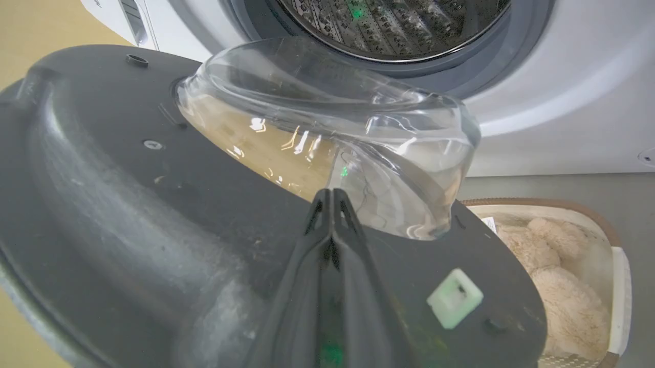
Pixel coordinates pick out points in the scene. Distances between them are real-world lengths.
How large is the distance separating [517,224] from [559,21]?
0.328 m

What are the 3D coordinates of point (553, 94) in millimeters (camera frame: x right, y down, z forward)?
(250, -96, 269)

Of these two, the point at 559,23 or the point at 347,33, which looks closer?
the point at 559,23

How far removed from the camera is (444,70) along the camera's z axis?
32.8 centimetres

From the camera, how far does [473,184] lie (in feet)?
1.862

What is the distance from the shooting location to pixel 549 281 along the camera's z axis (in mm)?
338

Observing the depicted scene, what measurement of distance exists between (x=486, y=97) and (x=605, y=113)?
0.121 metres

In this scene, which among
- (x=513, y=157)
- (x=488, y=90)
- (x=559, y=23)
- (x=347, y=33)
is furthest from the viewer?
(x=347, y=33)

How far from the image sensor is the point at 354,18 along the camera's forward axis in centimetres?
59.5

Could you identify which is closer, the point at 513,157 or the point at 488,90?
the point at 488,90

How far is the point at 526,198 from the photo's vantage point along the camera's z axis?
0.376 m

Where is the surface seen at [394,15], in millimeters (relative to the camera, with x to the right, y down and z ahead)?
(160, -392, 585)

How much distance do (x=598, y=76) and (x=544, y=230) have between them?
253 mm

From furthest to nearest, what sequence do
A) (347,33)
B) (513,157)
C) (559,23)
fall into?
(347,33), (513,157), (559,23)

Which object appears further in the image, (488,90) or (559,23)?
(488,90)

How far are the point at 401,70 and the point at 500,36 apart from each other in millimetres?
188

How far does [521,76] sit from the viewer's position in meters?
0.266

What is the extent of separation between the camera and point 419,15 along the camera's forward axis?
566mm

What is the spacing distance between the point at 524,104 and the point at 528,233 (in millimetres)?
225

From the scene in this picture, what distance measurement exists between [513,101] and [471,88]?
0.055m

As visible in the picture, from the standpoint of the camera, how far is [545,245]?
1.265ft

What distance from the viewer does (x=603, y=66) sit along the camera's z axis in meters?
0.215

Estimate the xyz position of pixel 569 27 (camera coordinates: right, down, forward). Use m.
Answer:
(0.204, -0.130, 0.200)
